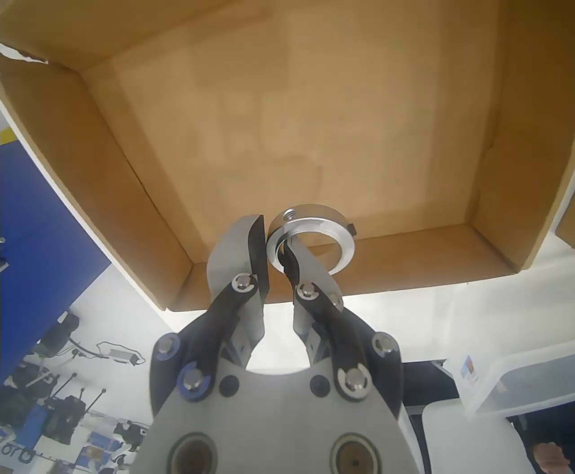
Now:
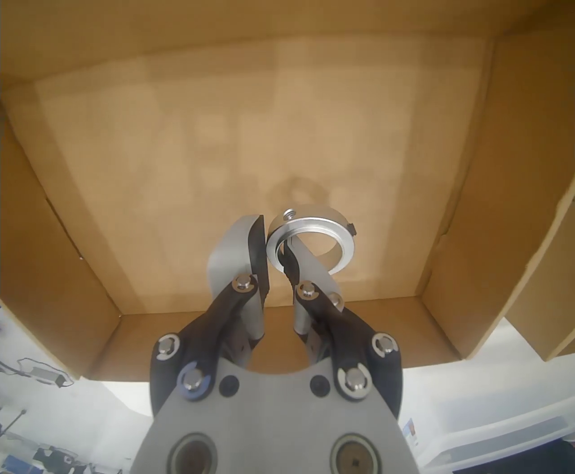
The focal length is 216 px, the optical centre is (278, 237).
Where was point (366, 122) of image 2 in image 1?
[396, 40]
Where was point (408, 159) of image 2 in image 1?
[441, 71]
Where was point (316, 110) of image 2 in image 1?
[348, 36]
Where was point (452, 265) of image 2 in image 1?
[499, 176]
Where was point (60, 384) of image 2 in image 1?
[134, 362]
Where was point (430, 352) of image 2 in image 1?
[483, 267]
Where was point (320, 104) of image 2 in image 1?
[351, 30]
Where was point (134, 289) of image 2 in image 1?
[201, 237]
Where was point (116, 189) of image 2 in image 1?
[182, 144]
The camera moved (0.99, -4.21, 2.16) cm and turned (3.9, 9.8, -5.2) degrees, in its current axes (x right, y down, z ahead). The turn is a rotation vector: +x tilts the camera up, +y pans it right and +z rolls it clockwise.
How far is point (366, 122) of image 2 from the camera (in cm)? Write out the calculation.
In image 1: (396, 40)
Lens distortion: too large to triangulate
Depth by eye ≈ 13.0 cm
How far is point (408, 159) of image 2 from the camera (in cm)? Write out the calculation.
In image 1: (441, 71)
Lens distortion: too large to triangulate
Depth by eye ≈ 14.0 cm
